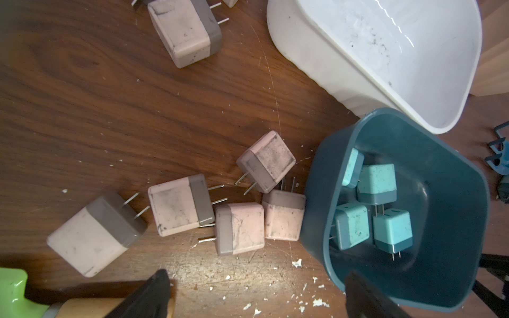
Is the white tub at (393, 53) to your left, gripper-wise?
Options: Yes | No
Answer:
No
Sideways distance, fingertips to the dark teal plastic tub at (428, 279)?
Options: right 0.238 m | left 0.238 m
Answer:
right 0.238 m
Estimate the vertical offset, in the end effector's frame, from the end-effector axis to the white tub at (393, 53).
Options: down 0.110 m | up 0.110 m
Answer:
up 0.110 m
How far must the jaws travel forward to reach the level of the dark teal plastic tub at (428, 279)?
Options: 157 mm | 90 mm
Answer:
90 mm
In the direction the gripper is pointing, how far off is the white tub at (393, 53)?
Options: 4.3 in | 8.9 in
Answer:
8.9 in
